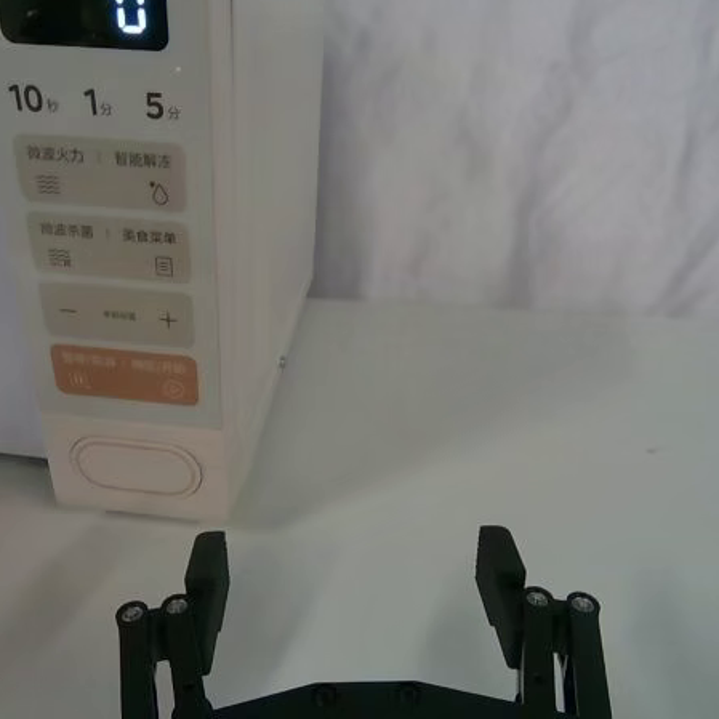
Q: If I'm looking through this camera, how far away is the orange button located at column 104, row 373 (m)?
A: 0.246
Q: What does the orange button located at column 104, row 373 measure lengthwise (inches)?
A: 2.3
